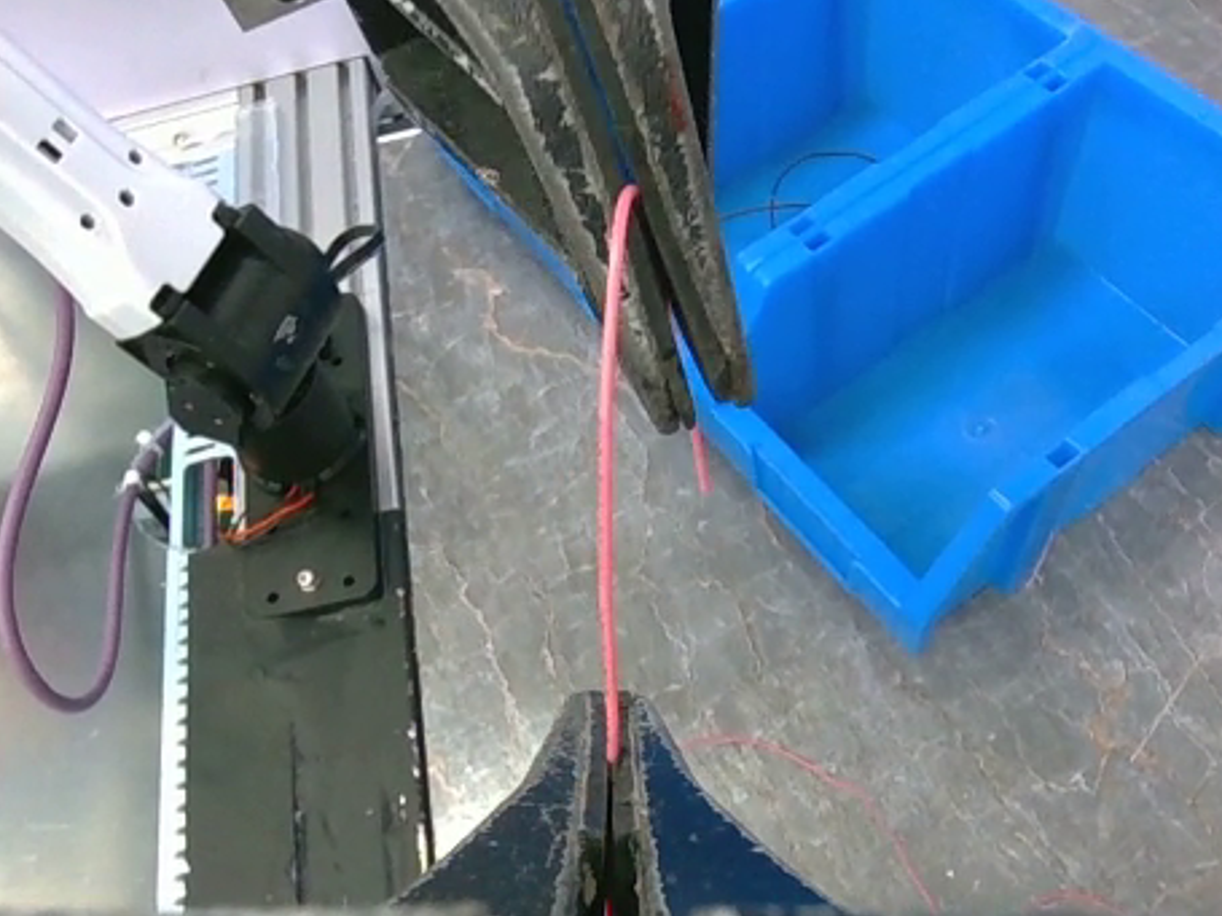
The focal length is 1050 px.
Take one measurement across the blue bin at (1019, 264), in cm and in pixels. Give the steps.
True span ≈ 25.1 cm
Opposite edges: (743, 471), (1108, 38)
Span in pixels = √((1108 − 743)² + (471 − 38)²) = 566 px
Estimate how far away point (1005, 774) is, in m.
0.449
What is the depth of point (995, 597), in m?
0.482
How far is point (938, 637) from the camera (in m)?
0.479
